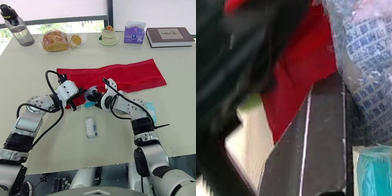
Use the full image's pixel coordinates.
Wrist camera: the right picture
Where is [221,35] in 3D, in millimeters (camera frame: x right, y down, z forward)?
(-18, -16, 97)

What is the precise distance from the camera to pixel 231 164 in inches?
5.07

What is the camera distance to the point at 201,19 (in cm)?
9.8

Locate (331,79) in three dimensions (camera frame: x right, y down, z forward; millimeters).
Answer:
(8, -4, 81)

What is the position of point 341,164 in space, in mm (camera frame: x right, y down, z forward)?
(8, 11, 62)

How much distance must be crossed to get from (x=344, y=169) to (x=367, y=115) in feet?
0.050

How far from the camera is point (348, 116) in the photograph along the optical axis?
0.070 m

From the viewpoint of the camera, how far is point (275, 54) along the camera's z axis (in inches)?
4.11

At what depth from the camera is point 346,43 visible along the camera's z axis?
0.072 meters

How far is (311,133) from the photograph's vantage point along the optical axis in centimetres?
6.9

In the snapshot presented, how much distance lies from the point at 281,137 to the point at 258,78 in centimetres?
3.9

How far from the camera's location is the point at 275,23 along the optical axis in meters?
0.093

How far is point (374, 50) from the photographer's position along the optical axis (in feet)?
0.219

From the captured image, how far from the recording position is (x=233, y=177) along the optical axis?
0.415ft
